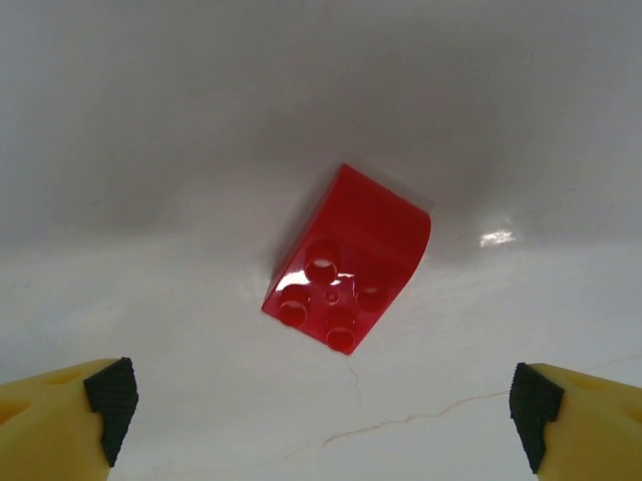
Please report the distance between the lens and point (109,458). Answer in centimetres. approximately 8 centimetres
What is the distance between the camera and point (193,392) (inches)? approximately 6 inches
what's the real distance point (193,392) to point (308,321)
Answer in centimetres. approximately 7 centimetres
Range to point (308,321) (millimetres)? approximately 116 millimetres
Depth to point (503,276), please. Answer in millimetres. approximately 128 millimetres
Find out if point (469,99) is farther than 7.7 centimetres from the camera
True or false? true
